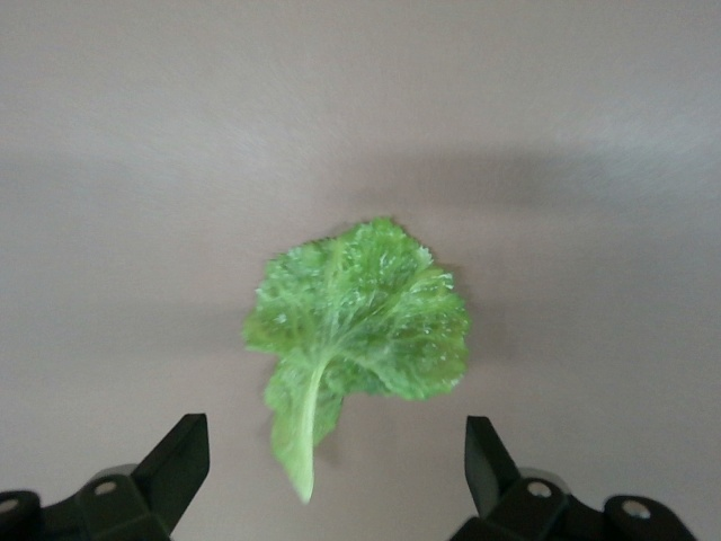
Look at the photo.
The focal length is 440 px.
the lettuce at pixel (361, 320) or pixel (349, 489) in front = lettuce at pixel (361, 320)
distance from the lettuce at pixel (361, 320) to pixel (516, 294) (mm) = 94
camera-to-pixel (302, 213) distance (mm) = 253
distance from camera to pixel (320, 177) (mm) = 248
